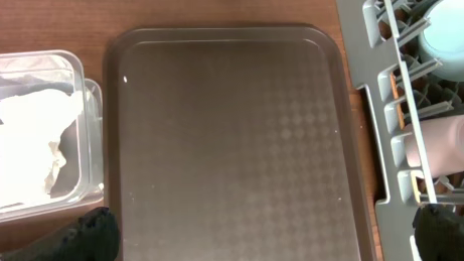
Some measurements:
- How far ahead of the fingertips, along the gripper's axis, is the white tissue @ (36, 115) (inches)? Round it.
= 9
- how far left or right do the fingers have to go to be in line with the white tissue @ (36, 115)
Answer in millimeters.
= left by 230
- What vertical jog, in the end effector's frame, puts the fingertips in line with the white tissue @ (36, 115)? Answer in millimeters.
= down by 79
